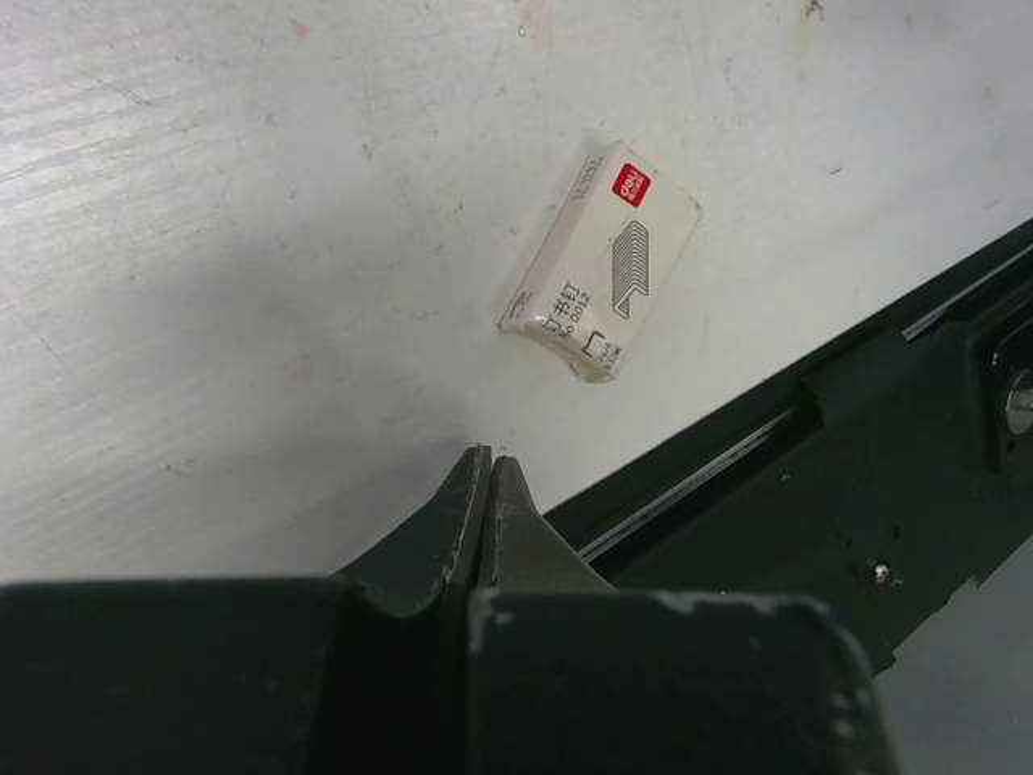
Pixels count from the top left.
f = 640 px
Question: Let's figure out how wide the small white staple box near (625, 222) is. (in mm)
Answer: Somewhere near 32 mm.

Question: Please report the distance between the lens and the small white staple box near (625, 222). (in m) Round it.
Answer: The depth is 0.16 m.

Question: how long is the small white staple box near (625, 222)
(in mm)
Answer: 51 mm.

